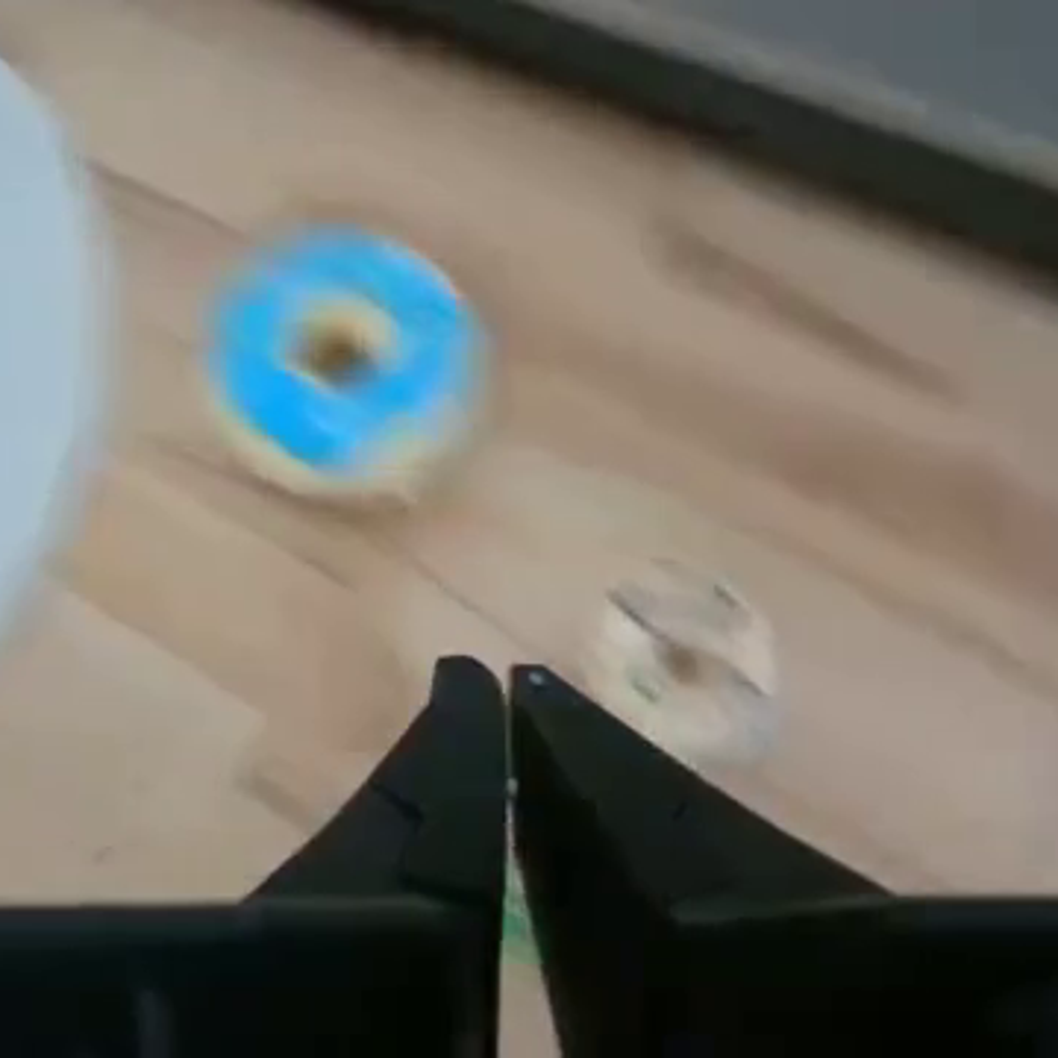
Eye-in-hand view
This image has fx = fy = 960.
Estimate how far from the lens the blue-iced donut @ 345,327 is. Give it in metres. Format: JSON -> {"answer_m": 0.275}
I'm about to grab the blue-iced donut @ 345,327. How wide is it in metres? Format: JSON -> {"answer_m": 0.078}
